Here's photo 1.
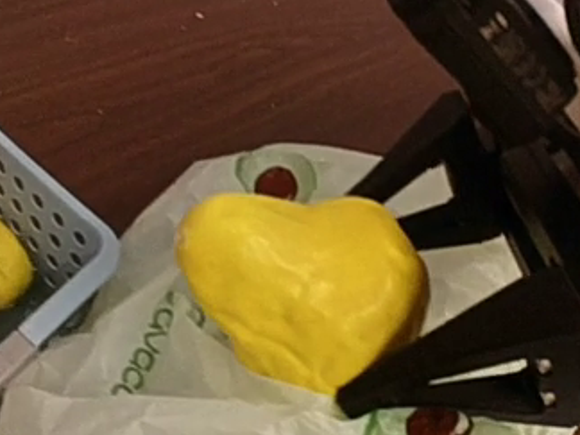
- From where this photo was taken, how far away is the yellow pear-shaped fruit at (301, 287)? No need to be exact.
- Close to 17 cm.
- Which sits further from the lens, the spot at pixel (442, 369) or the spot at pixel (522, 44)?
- The spot at pixel (442, 369) lies farther out.
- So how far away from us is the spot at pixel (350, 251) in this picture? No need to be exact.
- Estimated at 17 cm.
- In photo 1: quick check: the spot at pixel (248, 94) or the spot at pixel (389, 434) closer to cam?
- The spot at pixel (389, 434) sits closer.
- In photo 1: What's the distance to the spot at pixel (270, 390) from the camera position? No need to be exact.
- Its depth is about 18 cm.
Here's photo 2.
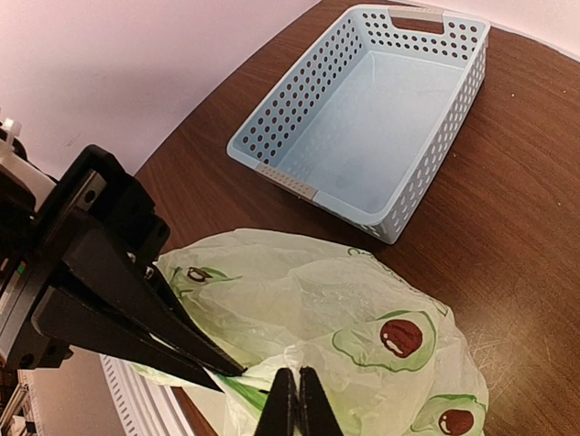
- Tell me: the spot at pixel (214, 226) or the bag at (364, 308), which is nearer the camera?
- The bag at (364, 308), by the look of it.
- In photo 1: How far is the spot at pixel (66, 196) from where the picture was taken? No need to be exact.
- 27 cm.
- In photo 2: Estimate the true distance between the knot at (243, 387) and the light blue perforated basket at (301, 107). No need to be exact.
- About 36 cm, straight-line.
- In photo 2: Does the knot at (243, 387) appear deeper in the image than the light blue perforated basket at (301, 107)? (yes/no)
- No.
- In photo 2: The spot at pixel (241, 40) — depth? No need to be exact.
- 59 cm.
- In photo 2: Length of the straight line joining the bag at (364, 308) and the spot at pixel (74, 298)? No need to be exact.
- approx 14 cm
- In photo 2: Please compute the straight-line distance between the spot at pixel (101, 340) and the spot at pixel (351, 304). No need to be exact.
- ~12 cm
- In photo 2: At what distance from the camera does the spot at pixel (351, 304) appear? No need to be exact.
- Approximately 16 cm.
